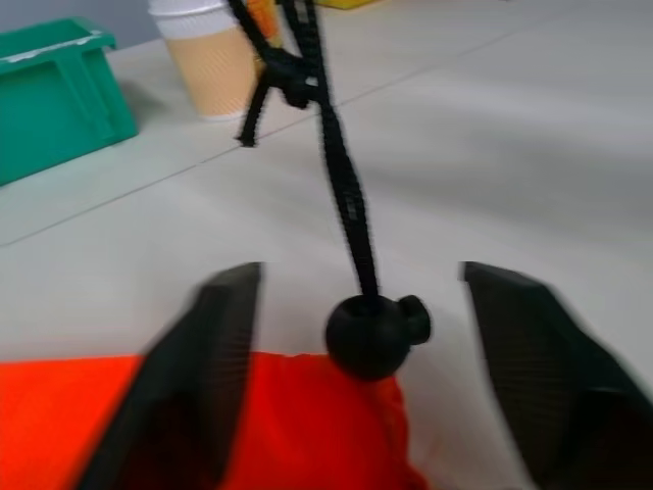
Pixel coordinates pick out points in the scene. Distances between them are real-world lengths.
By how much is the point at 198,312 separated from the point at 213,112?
30.7 centimetres

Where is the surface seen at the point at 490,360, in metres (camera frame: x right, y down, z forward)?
(0.037, 0.026, 0.091)

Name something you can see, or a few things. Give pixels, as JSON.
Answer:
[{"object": "round black cord stopper", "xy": [375, 335]}]

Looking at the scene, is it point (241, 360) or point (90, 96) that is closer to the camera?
point (241, 360)

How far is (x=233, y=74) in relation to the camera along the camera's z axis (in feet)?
1.078

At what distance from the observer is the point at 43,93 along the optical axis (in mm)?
294

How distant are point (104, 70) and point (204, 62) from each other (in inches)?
3.00

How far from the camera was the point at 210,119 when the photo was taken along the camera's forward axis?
35.0 cm

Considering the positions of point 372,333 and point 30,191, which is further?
point 30,191

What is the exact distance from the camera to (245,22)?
0.111 meters

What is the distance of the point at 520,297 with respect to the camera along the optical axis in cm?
7.9

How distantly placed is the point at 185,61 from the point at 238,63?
4.1cm

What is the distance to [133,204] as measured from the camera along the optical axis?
0.266 metres

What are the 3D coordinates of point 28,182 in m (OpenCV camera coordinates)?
(-0.230, -0.050, 0.309)

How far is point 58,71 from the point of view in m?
0.292

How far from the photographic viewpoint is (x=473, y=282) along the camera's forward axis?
0.104 m

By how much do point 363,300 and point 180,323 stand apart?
0.054 metres

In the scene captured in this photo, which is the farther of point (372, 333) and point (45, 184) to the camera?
point (45, 184)
